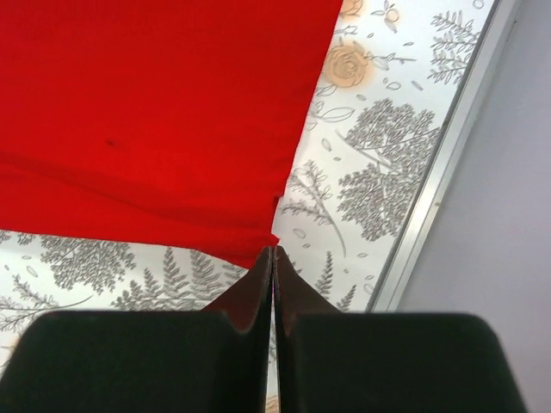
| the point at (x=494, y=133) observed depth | 22 centimetres. |
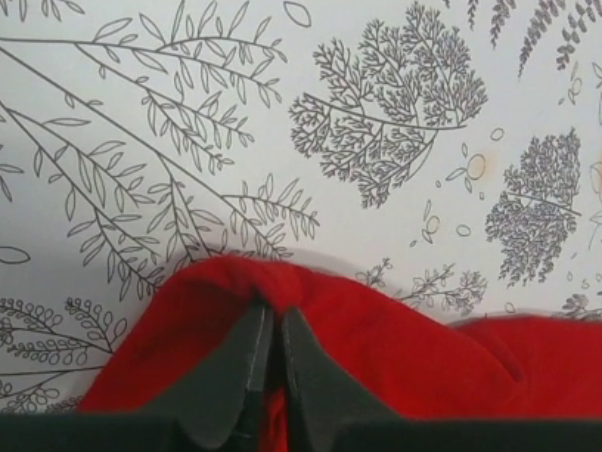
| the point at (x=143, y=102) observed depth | 13 centimetres. |
